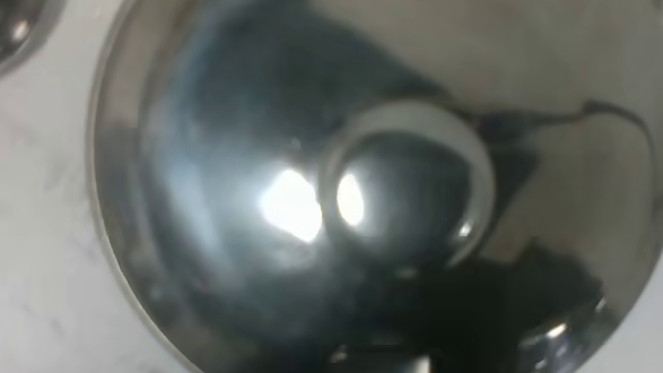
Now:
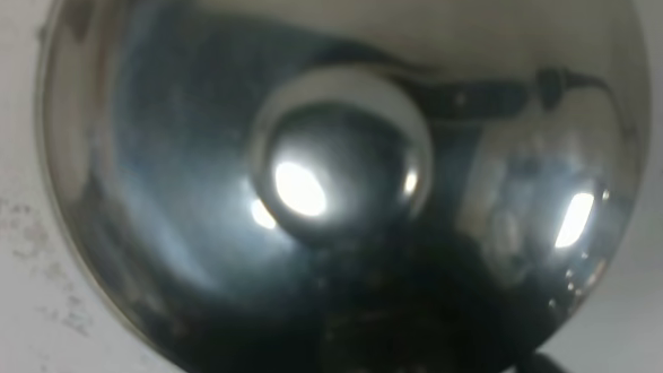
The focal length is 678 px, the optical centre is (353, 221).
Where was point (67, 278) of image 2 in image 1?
[93, 223]
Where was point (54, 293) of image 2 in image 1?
[81, 230]
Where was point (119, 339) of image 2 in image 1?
[115, 272]
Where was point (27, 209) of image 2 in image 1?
[82, 171]
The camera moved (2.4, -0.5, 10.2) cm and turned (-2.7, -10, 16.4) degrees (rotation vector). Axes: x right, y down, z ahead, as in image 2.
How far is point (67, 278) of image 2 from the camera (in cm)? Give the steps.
Same point in image 1: (93, 223)
Lens distortion: small
With the camera's turn undone = (93, 223) rotated by (2.7, 10, -16.4) degrees = (226, 245)
Parallax in x = 226 - 67 = 159 px
Pixels from centre = 226 - 353 = -127 px
Depth = (focal length * move right - pixels from centre * move ahead) / parallax = (678 * 2.4 - (-127) * 10.2) / 159 = (1627.2 - (-1295.4)) / 159 = 2922.6 / 159 = 18.4 cm
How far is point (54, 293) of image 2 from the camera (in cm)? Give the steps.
Same point in image 1: (81, 230)
Lens distortion: small
With the camera's turn undone = (81, 230) rotated by (2.7, 10, -16.4) degrees = (218, 255)
Parallax in x = 218 - 54 = 164 px
Pixels from centre = 218 - 353 = -135 px
Depth = (focal length * move right - pixels from centre * move ahead) / parallax = (678 * 2.4 - (-135) * 10.2) / 164 = (1627.2 - (-1377)) / 164 = 3004.2 / 164 = 18.3 cm
